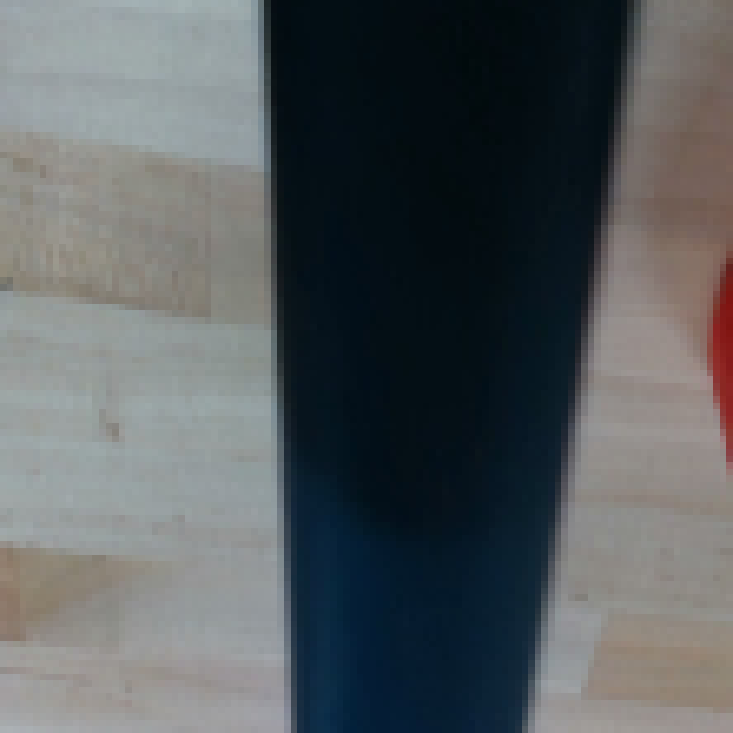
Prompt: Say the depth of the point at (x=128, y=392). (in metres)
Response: 0.249 m

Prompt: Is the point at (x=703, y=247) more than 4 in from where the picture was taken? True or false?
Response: true

